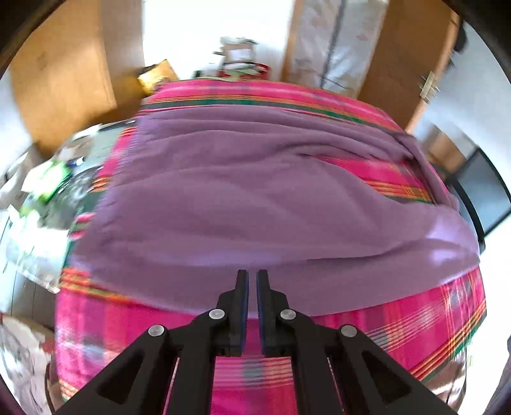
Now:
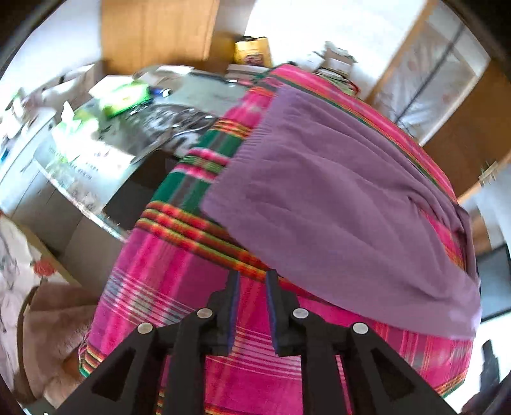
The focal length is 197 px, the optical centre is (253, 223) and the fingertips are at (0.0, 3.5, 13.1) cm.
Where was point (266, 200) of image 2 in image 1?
[110, 240]
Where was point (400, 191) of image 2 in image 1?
[282, 154]
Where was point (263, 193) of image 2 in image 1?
[107, 236]
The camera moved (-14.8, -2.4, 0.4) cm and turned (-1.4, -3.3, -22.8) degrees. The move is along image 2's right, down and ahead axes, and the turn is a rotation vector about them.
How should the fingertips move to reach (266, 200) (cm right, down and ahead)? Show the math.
Match in image 1: (110, 240)
Lens distortion: too large to triangulate
Depth by eye ≈ 17.4 cm
Right of the camera = (x − centre x) × depth ÷ focal length = (266 − 253) × 17.4 ÷ 197 = 1.1 cm
Down from the camera = (y − centre y) × depth ÷ focal length = (200 − 223) × 17.4 ÷ 197 = -2.0 cm
From the fingertips = (right, down, depth) − fingertips = (1.1, -2.0, 17.4) − (0.0, 3.5, 13.1) = (1.1, -5.5, 4.3) cm
Between the fingers? no
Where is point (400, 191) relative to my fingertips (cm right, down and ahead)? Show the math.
Match in image 1: (282, 154)
Lens distortion: too large to triangulate
Depth by eye ≈ 24.1 cm
Right of the camera ≈ 22.9 cm
Down from the camera ≈ -5.0 cm
From the fingertips = (right, down, depth) − fingertips = (22.9, -5.0, 24.1) − (0.0, 3.5, 13.1) = (22.9, -8.5, 11.0) cm
Between the fingers? no
